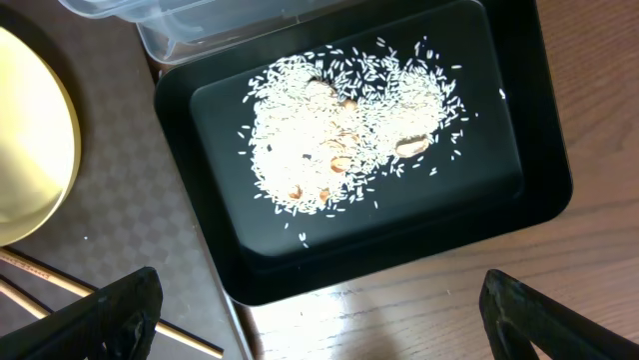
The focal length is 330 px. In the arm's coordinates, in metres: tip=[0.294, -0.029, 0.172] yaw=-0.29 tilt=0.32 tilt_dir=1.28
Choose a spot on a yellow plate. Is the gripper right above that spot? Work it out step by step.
Yellow plate: at (38, 119)
Going straight down, the gripper lands at: (317, 196)
Gap right in the picture ~ -0.232 m
Gap up in the picture ~ 0.062 m
Picture right, in the arm's axes = (cos(yaw), sin(yaw)) = (cos(-0.29), sin(-0.29)) = (0.958, -0.286)
Picture up, in the arm's axes = (-sin(yaw), cos(yaw)) = (0.286, 0.958)
Move = gap right * picture right + gap up * picture up = -0.232 * (0.958, -0.286) + 0.062 * (0.286, 0.958) = (-0.205, 0.126) m
Target = tip + move = (0.294, -0.029) + (-0.205, 0.126) = (0.089, 0.097) m
Distance to move = sqrt((-0.205)**2 + 0.126**2) = 0.241 m
Lined up (within 0.02 m)? 0.241 >= 0.02, so no
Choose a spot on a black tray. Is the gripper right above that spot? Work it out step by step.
Black tray: at (495, 191)
Going straight down, the gripper lands at: (317, 196)
Gap right in the picture ~ 0.152 m
Gap up in the picture ~ 0.005 m
Picture right, in the arm's axes = (cos(yaw), sin(yaw)) = (cos(-0.29), sin(-0.29)) = (0.958, -0.286)
Picture up, in the arm's axes = (-sin(yaw), cos(yaw)) = (0.286, 0.958)
Move = gap right * picture right + gap up * picture up = 0.152 * (0.958, -0.286) + 0.005 * (0.286, 0.958) = (0.147, -0.039) m
Target = tip + move = (0.294, -0.029) + (0.147, -0.039) = (0.441, -0.068) m
Distance to move = sqrt(0.147**2 + (-0.039)**2) = 0.152 m
Lined up (within 0.02 m)? 0.152 >= 0.02, so no
